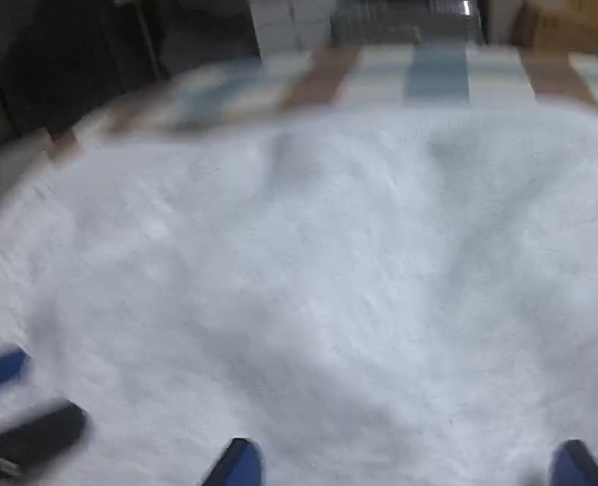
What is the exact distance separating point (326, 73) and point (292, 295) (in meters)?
0.341

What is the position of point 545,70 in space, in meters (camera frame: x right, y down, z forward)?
(0.241, -0.192, 0.398)

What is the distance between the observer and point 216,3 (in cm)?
172.2

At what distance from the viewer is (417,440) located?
13.9 centimetres

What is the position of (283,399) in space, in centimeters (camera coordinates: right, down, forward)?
(-0.7, 5.8, 16.4)

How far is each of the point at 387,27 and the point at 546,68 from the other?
942 mm

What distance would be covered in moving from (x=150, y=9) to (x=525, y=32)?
148.5 centimetres

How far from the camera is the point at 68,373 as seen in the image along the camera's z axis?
0.654 feet

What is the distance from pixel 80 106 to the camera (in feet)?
6.301

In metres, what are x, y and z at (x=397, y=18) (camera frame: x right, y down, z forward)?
(0.247, -0.671, 1.199)

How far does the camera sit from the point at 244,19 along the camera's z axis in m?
1.718

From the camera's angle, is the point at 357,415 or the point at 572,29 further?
the point at 572,29

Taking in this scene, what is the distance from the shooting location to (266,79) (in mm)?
490

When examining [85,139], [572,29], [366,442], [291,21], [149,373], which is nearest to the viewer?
[366,442]

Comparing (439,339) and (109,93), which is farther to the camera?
(109,93)

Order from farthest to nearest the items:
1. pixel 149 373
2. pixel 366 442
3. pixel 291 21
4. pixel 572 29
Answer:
pixel 291 21 > pixel 572 29 > pixel 149 373 > pixel 366 442

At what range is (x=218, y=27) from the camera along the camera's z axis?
1.740 m

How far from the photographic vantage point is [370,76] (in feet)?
1.425

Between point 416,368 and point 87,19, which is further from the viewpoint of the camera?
point 87,19

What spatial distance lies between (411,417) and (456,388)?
2.1 centimetres

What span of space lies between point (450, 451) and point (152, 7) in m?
2.063

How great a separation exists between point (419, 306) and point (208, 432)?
0.101 meters

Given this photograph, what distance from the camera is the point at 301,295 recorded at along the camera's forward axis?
0.199 metres
